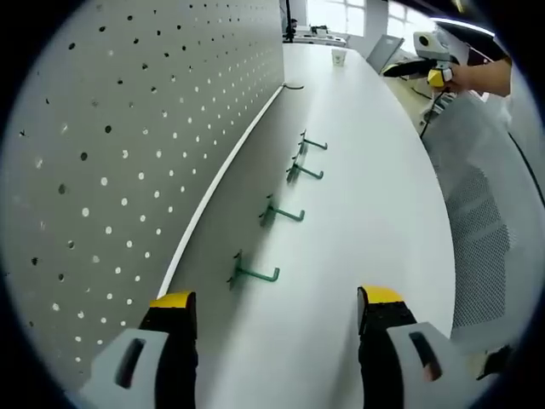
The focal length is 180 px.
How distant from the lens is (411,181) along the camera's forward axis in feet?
0.72

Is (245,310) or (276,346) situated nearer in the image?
(276,346)

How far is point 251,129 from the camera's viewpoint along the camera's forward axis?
0.30m

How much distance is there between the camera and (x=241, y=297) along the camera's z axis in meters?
0.16

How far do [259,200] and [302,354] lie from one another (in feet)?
0.58

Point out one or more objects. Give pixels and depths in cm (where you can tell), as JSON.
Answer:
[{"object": "grey perforated mounting plate", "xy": [128, 145], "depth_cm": 9.5}, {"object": "paper cup", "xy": [339, 57]}, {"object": "laptop", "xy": [385, 51]}]

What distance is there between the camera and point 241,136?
27.7cm

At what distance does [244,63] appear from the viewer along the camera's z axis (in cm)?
21.1

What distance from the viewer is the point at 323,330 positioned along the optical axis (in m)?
0.14

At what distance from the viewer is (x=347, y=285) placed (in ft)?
0.52

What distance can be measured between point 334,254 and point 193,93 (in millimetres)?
224

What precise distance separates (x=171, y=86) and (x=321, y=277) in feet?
0.76

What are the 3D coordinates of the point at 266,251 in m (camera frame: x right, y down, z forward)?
(-0.010, 0.045, 0.184)

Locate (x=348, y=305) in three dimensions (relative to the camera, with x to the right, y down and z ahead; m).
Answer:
(0.071, 0.094, 0.147)

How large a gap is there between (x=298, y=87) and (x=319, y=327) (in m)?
0.53

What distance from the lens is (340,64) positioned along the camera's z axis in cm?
59.5

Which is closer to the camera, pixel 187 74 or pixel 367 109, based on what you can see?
pixel 187 74

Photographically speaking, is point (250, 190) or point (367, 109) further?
point (367, 109)
